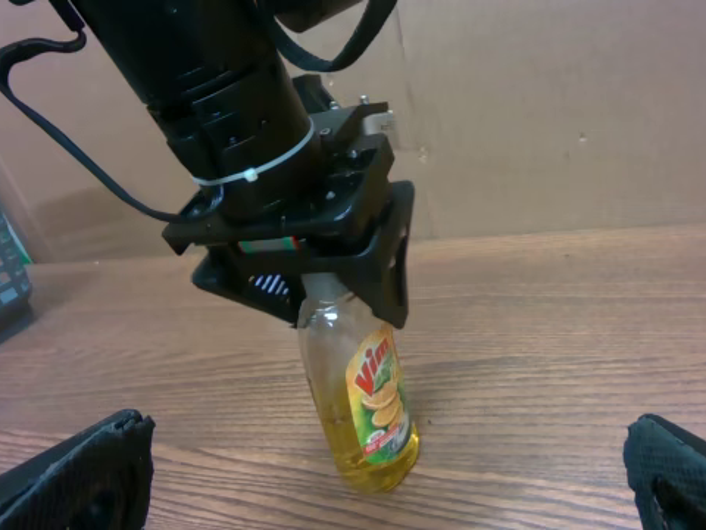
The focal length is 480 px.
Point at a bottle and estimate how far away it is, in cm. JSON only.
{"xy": [347, 343], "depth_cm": 25.4}
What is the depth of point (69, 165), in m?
0.777
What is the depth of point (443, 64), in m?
0.551
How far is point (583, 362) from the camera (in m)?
0.377
